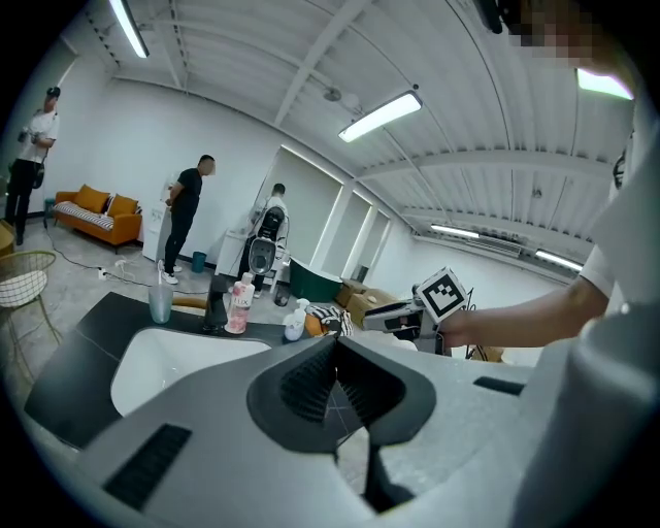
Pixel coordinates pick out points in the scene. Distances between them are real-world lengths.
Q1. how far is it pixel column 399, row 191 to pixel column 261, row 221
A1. ~9.6 ft

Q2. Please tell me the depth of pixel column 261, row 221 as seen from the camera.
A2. ~5.9 ft

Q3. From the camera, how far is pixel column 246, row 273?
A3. ~1.5 ft

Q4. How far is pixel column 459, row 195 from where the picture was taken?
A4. ~7.2 ft

